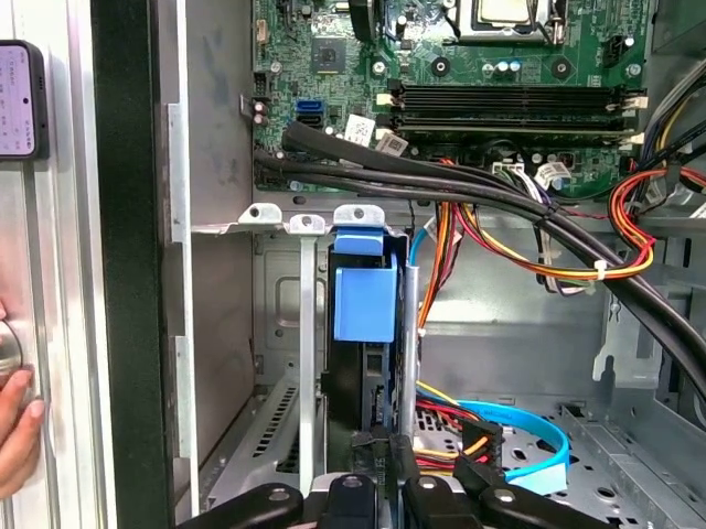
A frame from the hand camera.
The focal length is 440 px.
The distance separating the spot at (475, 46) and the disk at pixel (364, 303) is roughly 8 in.
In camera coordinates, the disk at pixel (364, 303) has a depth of 6 in.
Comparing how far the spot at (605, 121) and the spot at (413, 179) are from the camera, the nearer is the spot at (413, 179).
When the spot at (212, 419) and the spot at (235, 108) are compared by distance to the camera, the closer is the spot at (212, 419).
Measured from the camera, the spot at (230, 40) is 10 in away.
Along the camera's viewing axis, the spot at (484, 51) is 11 in out.
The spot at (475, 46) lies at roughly 11 in from the camera.
